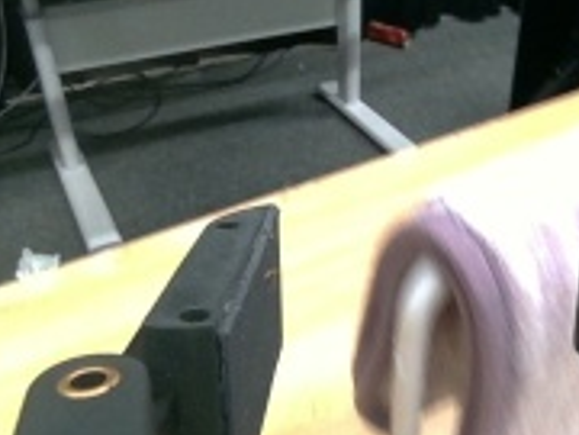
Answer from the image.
Which is closest to the camera between the spot at pixel (371, 82) and the spot at pixel (159, 269)?
spot at pixel (159, 269)
Please identify which of the spot at pixel (368, 194) and the spot at pixel (307, 275) is nearest the camera.
spot at pixel (307, 275)
How far away does the spot at pixel (390, 124) sit from the point where this was shot? [millimetres]
1918
what is distance of the spot at pixel (8, 236) to the camera
[millimetres]
1545
What depth would a depth sensor at the camera report for the spot at pixel (329, 211)? [millimetres]
491
